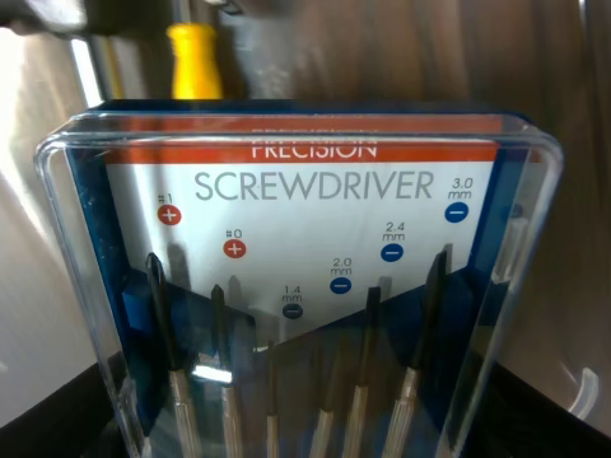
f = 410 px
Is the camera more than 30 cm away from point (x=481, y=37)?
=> No.
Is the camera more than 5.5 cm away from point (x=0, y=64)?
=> Yes.
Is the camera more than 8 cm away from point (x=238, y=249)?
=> No.
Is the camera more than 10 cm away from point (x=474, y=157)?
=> No.
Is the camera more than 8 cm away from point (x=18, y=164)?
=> Yes.
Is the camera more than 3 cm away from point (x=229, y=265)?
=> Yes.
